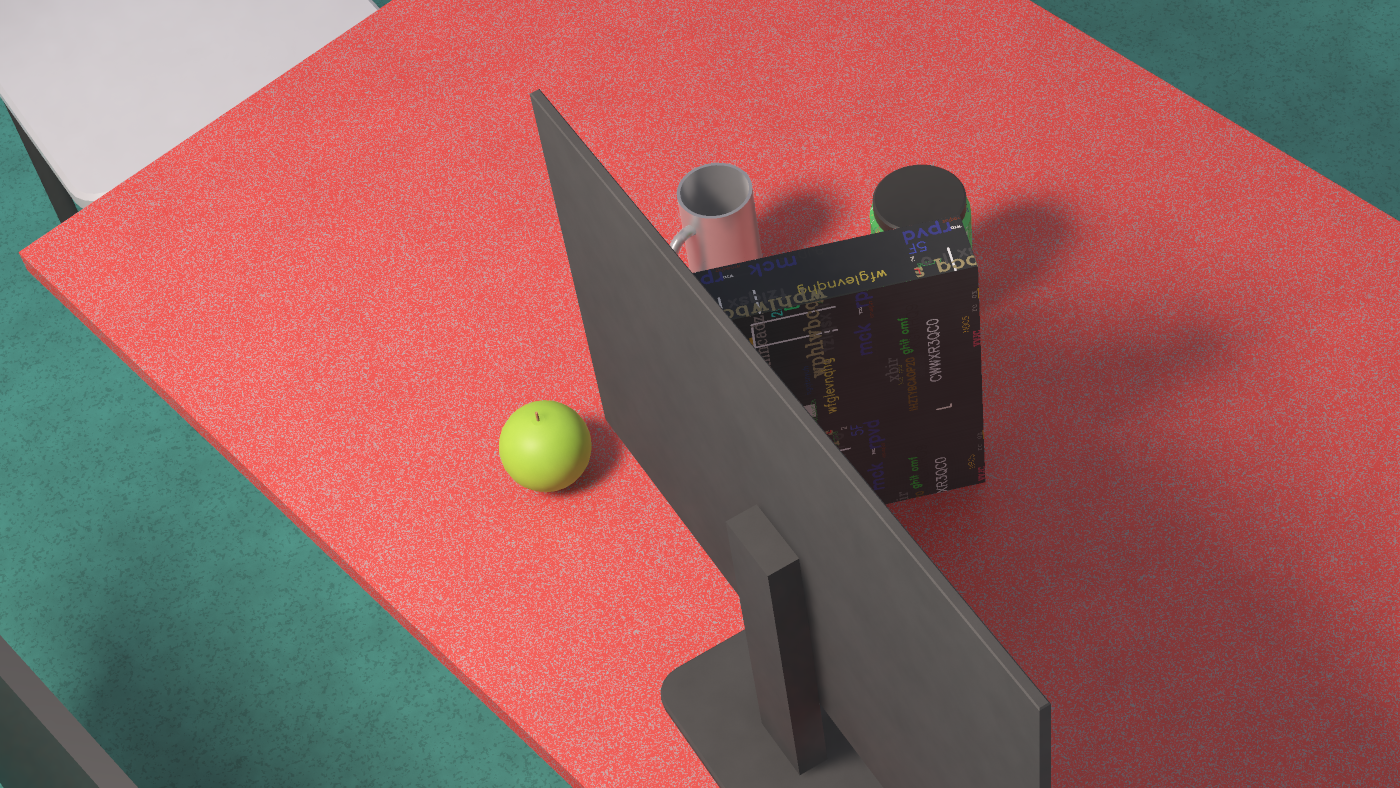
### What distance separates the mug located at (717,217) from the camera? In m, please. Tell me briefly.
That's 2.07 metres.

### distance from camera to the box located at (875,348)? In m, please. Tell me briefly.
Looks like 1.84 metres.

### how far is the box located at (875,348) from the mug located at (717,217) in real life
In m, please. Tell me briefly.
That's roughly 0.28 metres.

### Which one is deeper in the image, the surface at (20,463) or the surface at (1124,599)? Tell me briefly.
It's the surface at (20,463).

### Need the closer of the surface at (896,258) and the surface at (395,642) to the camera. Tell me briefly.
Pretty sure it's the surface at (896,258).

